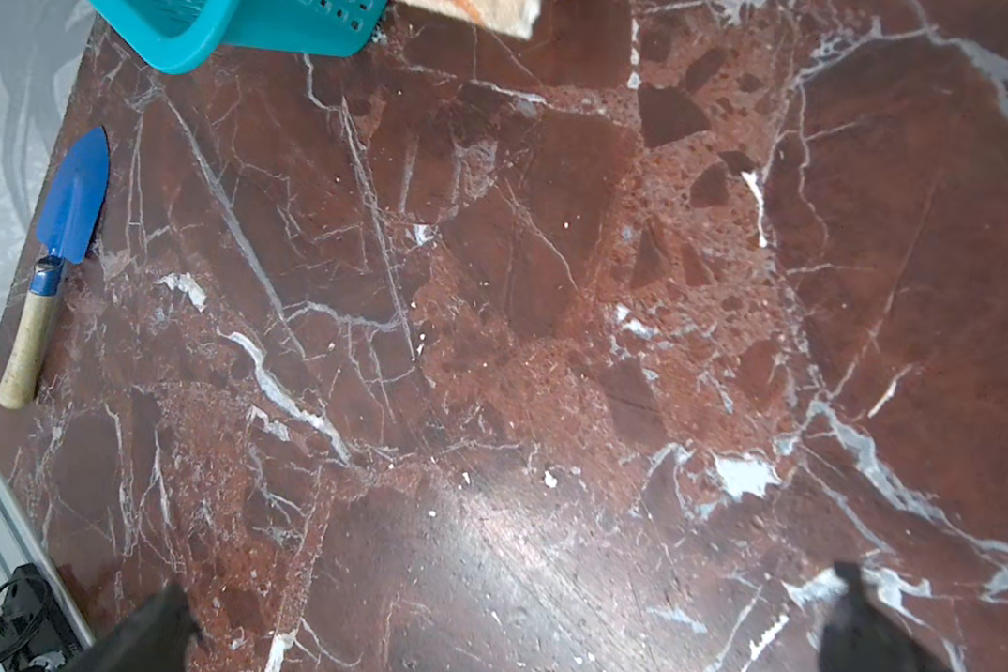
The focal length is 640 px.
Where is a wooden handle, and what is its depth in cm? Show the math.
Location: (40, 304)
Edge pixels: (11, 409), (40, 295)
Apparent size = sqrt((40 - 11)^2 + (409 - 295)^2) = 118 px
True size: about 8.6 cm
Distance from the camera = focal length * true size / apparent size = 640 * 8.6 / 118 = 46.6 cm
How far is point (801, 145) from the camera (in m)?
0.228
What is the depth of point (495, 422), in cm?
28.4
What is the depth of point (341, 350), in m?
0.335
